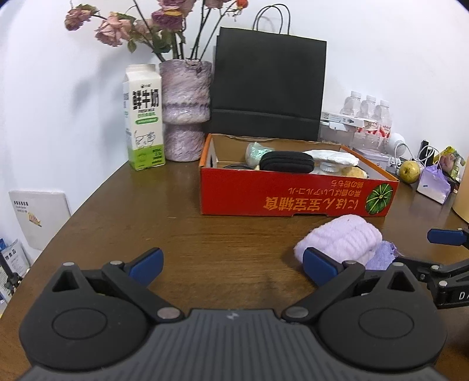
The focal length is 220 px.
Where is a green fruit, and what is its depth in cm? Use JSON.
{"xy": [378, 199], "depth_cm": 30.4}
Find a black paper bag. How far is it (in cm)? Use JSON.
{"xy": [266, 90], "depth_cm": 44.4}
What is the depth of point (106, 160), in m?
0.603
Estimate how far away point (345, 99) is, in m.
0.555
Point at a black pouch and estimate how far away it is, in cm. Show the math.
Pixel: (295, 161)
Opposite edges: (260, 159), (314, 163)
Apparent span = sqrt((314 - 260)^2 + (163 - 159)^2) = 54 px
Real span ≈ 6.9 cm
Depth = focal length * real span / apparent span = 220 * 6.9 / 54 = 28.1 cm
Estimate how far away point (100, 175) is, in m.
0.625
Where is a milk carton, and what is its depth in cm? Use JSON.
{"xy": [142, 81], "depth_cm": 37.4}
